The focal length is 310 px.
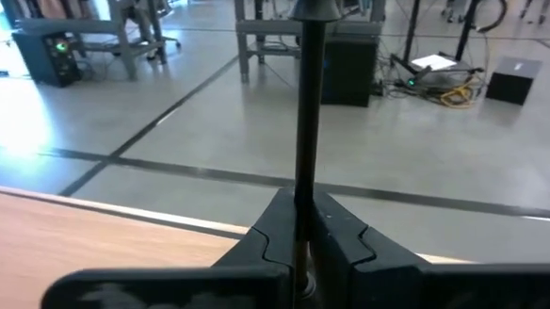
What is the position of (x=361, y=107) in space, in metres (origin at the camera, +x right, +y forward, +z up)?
(0.667, 2.355, 0.362)

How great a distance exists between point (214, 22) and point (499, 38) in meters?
4.074

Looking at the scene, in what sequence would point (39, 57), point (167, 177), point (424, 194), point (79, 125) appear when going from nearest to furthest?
1. point (424, 194)
2. point (167, 177)
3. point (79, 125)
4. point (39, 57)

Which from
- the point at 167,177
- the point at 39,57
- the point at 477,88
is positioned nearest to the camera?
the point at 167,177

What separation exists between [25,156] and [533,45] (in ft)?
16.672

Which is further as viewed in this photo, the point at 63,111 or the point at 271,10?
the point at 271,10

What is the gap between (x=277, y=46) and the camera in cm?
289.2

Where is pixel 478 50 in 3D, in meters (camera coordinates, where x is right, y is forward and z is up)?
(2.295, 3.370, 1.172)

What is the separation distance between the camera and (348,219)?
7.9 cm

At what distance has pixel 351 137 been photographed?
6.570 feet

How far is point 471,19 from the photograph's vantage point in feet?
8.195

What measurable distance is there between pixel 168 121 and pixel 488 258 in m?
2.060

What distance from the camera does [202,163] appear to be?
5.932ft

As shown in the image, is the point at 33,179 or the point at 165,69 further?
the point at 165,69

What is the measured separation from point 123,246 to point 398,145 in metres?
1.942

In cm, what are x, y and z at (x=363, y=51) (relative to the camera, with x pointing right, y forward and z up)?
(62.1, 213.6, 72.8)

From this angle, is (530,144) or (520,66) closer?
(530,144)

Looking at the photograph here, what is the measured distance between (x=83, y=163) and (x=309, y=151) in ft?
6.938

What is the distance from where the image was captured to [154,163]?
182.1 centimetres

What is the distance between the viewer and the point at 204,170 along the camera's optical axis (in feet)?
5.753

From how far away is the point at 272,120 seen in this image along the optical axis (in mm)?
2232

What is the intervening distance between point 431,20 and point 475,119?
114.53 inches

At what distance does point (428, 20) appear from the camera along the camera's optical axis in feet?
14.313
